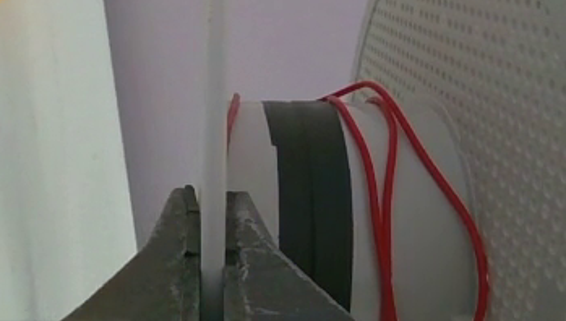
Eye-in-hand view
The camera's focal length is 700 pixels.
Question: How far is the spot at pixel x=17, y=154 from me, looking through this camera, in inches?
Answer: About 21.1 in

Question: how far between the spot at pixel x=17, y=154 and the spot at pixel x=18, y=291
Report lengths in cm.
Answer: About 10.6 cm

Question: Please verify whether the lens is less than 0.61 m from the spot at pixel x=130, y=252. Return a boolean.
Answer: False

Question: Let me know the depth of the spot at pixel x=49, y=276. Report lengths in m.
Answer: About 0.562 m

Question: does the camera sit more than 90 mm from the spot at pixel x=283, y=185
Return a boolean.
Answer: True

